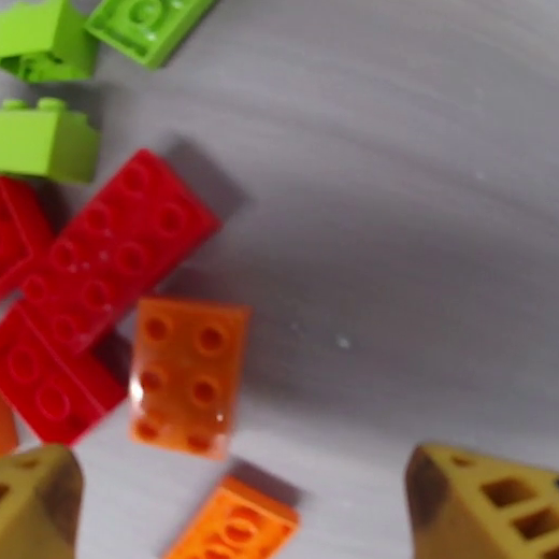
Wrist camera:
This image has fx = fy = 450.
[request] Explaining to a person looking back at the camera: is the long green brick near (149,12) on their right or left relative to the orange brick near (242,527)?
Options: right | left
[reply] right
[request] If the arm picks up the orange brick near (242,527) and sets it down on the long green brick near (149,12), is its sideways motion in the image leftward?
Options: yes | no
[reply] yes
